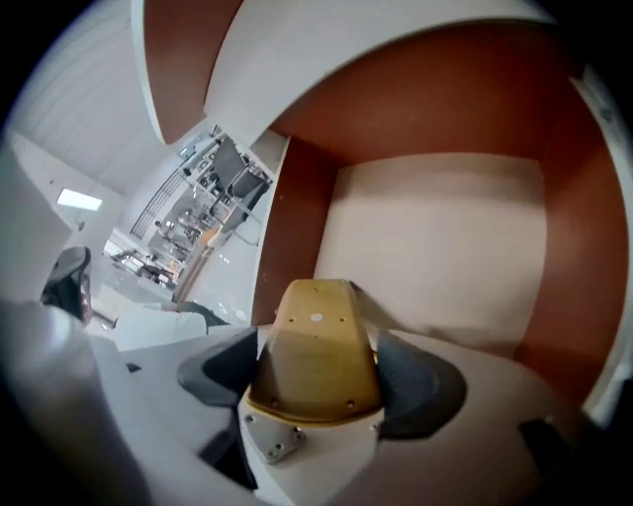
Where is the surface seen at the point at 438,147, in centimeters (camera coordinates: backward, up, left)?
(-11.7, 12.0, -13.5)

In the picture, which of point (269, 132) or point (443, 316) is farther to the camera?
point (269, 132)

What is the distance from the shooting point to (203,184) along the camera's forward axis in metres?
2.878

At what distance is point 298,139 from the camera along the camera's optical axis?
17.3cm

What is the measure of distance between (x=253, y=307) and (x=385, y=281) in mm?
174

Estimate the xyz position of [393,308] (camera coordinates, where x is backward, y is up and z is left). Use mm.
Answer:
(-151, -59, -84)

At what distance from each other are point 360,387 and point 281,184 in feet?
0.687

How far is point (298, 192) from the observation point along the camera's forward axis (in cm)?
19.7

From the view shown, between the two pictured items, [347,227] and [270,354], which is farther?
[347,227]

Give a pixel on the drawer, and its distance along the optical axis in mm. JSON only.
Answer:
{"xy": [286, 216], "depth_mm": 194}

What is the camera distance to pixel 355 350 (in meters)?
0.077

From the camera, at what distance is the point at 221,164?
3.802 ft

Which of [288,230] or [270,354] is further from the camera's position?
[288,230]

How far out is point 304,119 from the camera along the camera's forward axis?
13.3cm

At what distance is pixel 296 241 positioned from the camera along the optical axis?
213 millimetres

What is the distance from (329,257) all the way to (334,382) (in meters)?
0.178

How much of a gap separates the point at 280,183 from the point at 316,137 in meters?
0.078

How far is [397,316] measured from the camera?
147 millimetres
